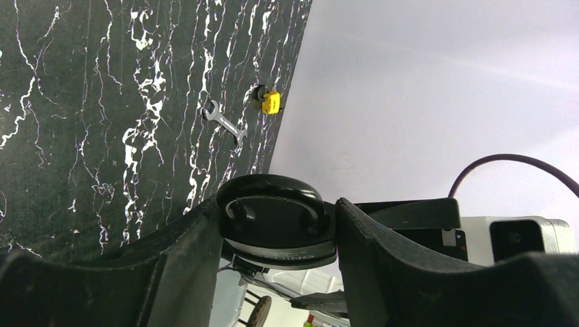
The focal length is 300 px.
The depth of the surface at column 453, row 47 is 27.8 inches.
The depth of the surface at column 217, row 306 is 34.4 inches.
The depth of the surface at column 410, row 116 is 30.2 inches.
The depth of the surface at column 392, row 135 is 31.2 inches.
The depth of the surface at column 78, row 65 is 10.8 inches.
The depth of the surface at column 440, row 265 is 2.6 inches.
